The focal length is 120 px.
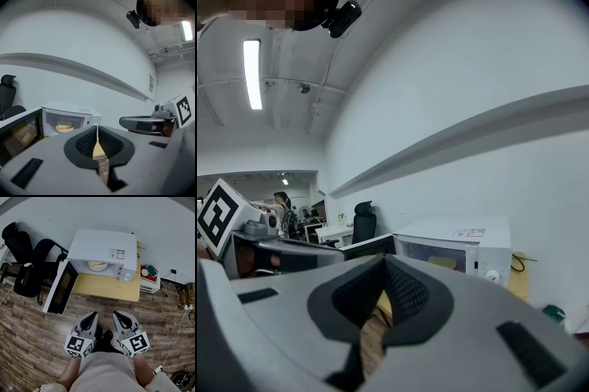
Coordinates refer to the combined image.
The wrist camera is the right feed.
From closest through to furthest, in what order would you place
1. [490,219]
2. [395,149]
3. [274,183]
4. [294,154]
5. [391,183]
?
[490,219], [395,149], [391,183], [294,154], [274,183]

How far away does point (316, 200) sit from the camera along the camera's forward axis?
4295 millimetres

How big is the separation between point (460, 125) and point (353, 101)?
171.0cm

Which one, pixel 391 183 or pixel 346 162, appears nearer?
pixel 391 183

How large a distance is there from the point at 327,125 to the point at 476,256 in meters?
3.608

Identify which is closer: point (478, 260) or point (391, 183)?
point (478, 260)

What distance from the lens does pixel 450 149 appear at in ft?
2.550

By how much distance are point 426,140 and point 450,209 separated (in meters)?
0.505

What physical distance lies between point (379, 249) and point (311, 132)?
3690 mm

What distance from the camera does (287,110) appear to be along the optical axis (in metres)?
1.776

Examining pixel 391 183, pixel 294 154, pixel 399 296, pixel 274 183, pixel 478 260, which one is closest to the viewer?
pixel 399 296

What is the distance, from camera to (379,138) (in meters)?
1.099

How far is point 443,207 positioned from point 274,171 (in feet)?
11.697

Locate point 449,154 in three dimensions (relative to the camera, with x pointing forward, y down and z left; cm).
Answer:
(78.6, -29.2, -39.6)

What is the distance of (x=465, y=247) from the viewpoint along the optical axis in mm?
313

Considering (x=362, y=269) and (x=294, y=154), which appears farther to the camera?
(x=294, y=154)

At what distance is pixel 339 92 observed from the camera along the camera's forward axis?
5.420 ft

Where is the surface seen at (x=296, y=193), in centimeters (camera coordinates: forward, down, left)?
(425.0, -11.6, 407.6)

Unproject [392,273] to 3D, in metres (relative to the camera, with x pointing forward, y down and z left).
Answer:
(0.090, 0.063, 0.000)

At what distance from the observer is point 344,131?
5.891ft

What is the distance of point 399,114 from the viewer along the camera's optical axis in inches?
35.22

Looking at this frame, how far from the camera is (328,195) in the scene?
9.232 ft

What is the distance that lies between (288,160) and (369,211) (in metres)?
2.776
